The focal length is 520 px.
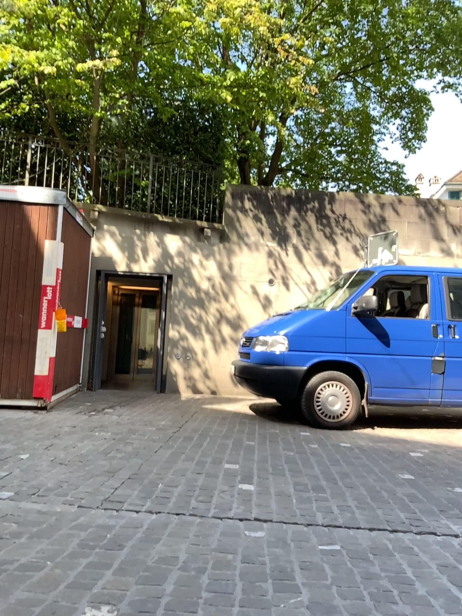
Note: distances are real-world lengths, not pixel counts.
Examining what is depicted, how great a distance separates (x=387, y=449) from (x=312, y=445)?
0.63m

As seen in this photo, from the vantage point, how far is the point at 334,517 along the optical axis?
8.68 feet

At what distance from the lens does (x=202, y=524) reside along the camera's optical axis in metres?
2.41

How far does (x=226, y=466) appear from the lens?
3.59 metres

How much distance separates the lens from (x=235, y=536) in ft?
7.38

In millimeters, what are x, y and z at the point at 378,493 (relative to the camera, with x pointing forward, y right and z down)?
(3170, 896, 1150)

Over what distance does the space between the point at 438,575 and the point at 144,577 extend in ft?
3.59

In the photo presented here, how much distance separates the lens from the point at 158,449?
13.1 feet

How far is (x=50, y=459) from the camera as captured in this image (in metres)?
3.50

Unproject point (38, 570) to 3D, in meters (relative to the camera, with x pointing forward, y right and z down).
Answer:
(1.78, -0.67, 0.91)

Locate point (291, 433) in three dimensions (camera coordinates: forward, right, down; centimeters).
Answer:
(487, 56, 120)

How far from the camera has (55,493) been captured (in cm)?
277

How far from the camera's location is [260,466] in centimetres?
364

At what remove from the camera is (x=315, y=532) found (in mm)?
2398
